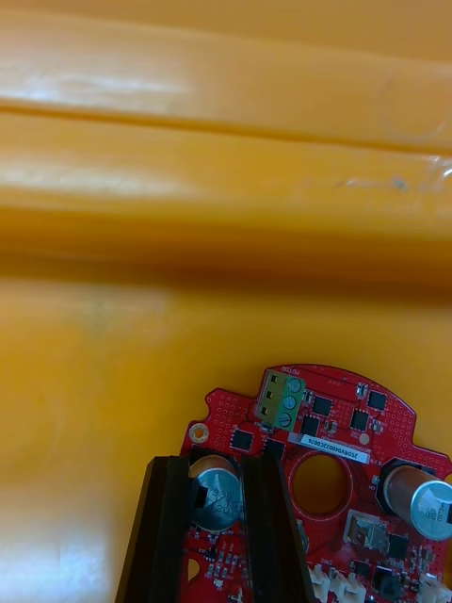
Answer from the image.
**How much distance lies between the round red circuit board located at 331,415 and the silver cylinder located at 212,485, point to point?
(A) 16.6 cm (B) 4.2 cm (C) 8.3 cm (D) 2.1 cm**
B

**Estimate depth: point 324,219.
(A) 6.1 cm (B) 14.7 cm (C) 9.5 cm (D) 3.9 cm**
A

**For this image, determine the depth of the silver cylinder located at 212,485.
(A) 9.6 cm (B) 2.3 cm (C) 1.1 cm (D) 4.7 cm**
A

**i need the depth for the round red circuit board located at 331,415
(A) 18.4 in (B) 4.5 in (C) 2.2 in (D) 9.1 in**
B

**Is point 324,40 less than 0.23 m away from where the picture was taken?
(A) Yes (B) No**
A

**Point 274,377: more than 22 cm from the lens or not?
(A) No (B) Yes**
A

